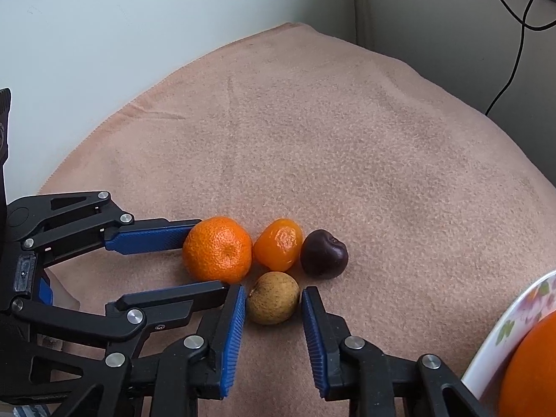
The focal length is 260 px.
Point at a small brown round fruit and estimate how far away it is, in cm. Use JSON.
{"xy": [273, 297], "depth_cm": 11.3}
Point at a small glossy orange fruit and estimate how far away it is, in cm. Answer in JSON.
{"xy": [278, 244], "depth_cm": 12.7}
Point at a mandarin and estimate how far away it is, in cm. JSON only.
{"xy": [218, 254], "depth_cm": 12.1}
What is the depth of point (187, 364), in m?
0.066
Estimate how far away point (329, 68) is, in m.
0.206
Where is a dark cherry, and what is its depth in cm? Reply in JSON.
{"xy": [324, 253], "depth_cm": 11.9}
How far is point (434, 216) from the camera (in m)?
0.128
